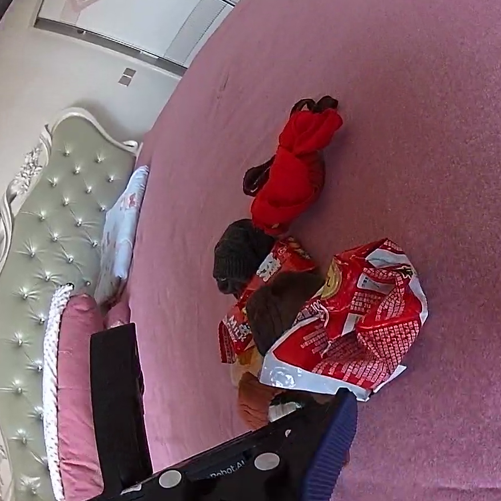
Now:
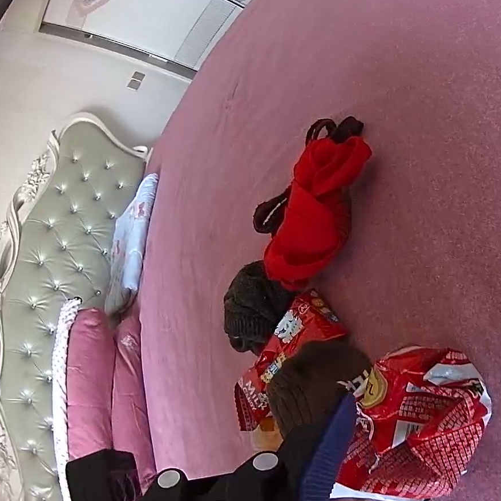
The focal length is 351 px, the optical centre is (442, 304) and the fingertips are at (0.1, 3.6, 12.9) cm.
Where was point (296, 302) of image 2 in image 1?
[276, 246]
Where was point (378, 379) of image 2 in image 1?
[334, 272]
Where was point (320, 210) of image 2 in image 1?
[299, 165]
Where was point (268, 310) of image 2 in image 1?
[252, 253]
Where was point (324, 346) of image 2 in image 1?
[297, 275]
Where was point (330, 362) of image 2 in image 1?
[301, 286]
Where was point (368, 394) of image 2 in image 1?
[326, 286]
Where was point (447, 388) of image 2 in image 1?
[384, 270]
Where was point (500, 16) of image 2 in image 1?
[451, 7]
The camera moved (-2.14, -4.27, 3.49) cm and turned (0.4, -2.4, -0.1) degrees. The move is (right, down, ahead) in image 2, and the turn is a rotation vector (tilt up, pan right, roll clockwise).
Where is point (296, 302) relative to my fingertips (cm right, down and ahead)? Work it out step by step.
Same point in image 1: (276, 246)
Lens distortion: too large to triangulate
Depth by eye ~ 21.2 cm
Right of the camera ~ -9.4 cm
Down from the camera ~ -0.1 cm
Offset = (right, down, depth) - fingertips = (-9.4, -0.1, 21.2) - (0.1, 3.6, 12.9) = (-9.5, -3.7, 8.3) cm
Between the fingers? no
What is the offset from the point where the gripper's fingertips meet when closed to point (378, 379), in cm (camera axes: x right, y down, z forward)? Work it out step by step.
Same point in image 1: (334, 272)
Lens distortion: small
With the camera's turn undone = (334, 272) rotated by (-0.4, 2.4, 0.1) degrees = (350, 275)
Parallax in y = 275 - 379 = -104 px
Pixels from centre = 275 - 304 = -29 px
Depth = (focal length * move down - pixels from centre * move ahead) / parallax = (351 * (-4.27) - (-29) * 3.49) / (-104) = (-1498.77 - (-101.21)) / (-104) = -1397.56 / (-104) = 13.4 cm
Right of the camera ~ -2.6 cm
Down from the camera ~ 3.0 cm
Offset = (right, down, depth) - fingertips = (-2.6, 3.0, 13.4) - (0.1, 3.6, 12.9) = (-2.7, -0.6, 0.5) cm
Between the fingers? maybe
